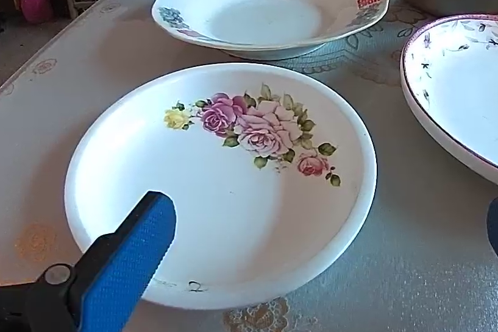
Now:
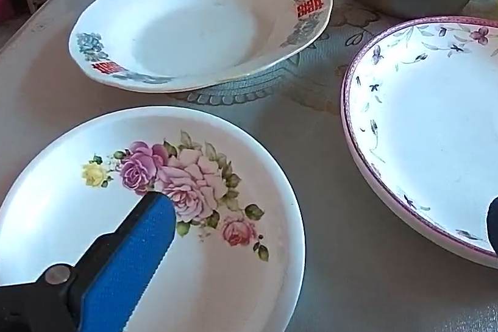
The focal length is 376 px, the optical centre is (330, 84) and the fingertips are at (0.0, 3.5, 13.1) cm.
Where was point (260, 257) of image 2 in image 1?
[332, 184]
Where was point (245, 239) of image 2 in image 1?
[318, 170]
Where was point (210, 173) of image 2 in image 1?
[286, 120]
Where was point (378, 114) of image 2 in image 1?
[429, 85]
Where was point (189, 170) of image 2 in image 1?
[266, 118]
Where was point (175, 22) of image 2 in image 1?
[245, 10]
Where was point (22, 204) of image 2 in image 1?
[100, 143]
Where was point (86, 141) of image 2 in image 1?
[170, 90]
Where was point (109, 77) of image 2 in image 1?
[194, 38]
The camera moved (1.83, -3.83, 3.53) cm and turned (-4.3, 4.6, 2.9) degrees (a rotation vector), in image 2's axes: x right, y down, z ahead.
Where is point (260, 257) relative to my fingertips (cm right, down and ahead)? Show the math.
Match in image 1: (332, 184)
Lens distortion: too large to triangulate
Estimated depth ≈ 14.6 cm
Right of the camera ≈ -3.0 cm
Down from the camera ≈ 7.3 cm
From the fingertips = (right, down, depth) - fingertips = (-3.0, 7.3, 14.6) - (0.0, 3.5, 13.1) = (-3.0, 3.8, 1.5) cm
Would closing now pinch that exact spot? no
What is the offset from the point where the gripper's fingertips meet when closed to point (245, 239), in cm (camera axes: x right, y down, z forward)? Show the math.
Match in image 1: (318, 170)
Lens distortion: too large to triangulate
Estimated depth ≈ 15.4 cm
Right of the camera ≈ -3.8 cm
Down from the camera ≈ 6.9 cm
From the fingertips = (right, down, depth) - fingertips = (-3.8, 6.9, 15.4) - (0.0, 3.5, 13.1) = (-3.8, 3.4, 2.3) cm
Would closing now pinch that exact spot? no
